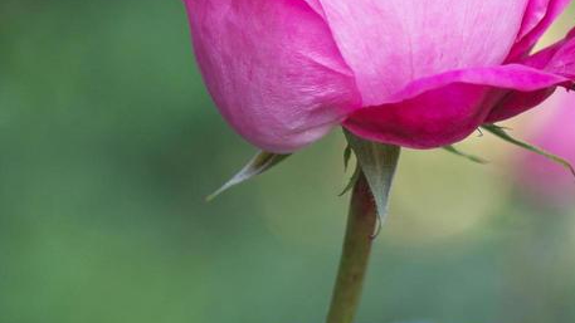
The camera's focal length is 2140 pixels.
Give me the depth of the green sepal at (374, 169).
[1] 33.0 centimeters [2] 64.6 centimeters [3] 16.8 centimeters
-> 1
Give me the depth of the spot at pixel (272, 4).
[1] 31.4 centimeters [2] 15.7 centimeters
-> 1
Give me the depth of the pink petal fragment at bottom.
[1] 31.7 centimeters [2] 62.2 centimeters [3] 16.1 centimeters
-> 1
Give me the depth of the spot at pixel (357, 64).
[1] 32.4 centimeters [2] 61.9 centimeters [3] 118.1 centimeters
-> 1
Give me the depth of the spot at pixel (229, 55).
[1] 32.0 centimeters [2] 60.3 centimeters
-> 1
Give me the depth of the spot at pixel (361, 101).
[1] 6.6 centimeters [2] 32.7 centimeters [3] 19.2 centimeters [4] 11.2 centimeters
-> 2
